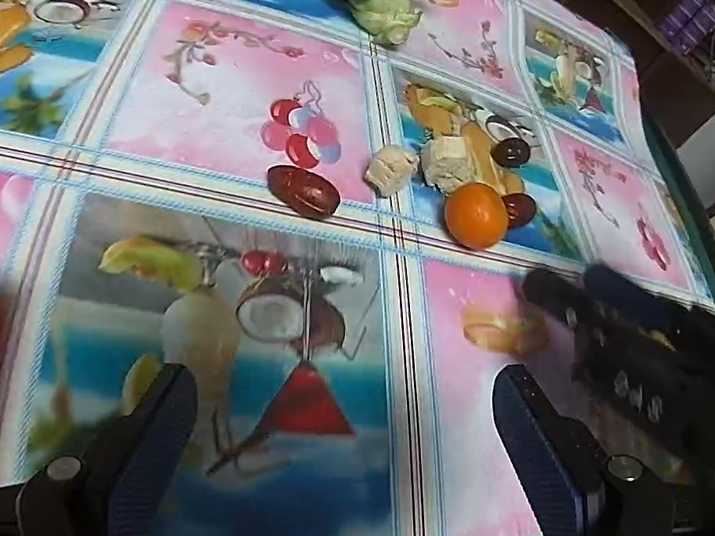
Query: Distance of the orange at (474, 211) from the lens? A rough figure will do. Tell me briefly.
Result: Depth: 20 centimeters.
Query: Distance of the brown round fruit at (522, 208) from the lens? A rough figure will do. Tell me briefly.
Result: Depth: 23 centimeters.
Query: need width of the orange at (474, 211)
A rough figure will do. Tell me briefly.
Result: About 3 centimeters, judging by the image.
